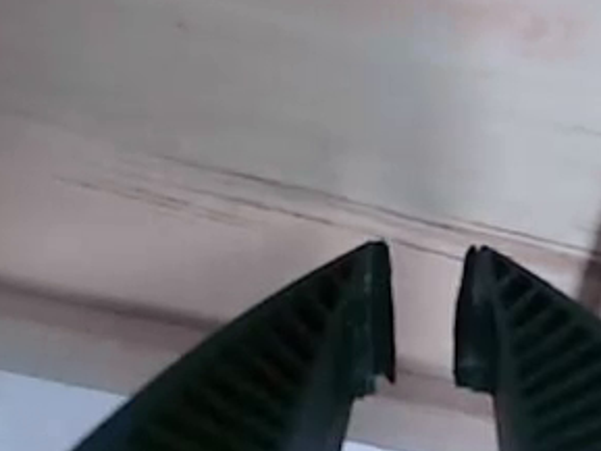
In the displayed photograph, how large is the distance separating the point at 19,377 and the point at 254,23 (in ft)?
0.230

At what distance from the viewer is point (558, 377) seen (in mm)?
99

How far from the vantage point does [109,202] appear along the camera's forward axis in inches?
5.57

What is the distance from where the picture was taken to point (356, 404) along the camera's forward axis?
0.481 feet

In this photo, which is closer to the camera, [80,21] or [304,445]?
[304,445]

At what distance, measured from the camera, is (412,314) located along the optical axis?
0.143m

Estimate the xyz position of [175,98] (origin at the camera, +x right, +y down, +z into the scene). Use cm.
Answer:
(-1.7, -1.8, 13.3)

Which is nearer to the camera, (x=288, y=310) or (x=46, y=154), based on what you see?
(x=288, y=310)

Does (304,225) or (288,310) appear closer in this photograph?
(288,310)

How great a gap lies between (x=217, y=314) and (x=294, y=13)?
0.049 meters

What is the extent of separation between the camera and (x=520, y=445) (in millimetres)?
91

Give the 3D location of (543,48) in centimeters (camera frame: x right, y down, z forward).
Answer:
(3.3, -2.4, 12.2)

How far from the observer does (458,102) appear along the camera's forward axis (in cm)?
12.7

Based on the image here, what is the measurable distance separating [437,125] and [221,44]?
0.104 ft

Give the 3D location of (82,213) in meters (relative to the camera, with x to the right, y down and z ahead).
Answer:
(-0.031, -0.002, 0.143)

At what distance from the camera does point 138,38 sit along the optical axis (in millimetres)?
130

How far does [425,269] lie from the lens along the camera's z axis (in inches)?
5.49

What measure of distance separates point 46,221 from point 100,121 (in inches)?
0.72

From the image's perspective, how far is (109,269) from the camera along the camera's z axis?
0.147 meters

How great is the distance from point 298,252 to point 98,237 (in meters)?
0.029
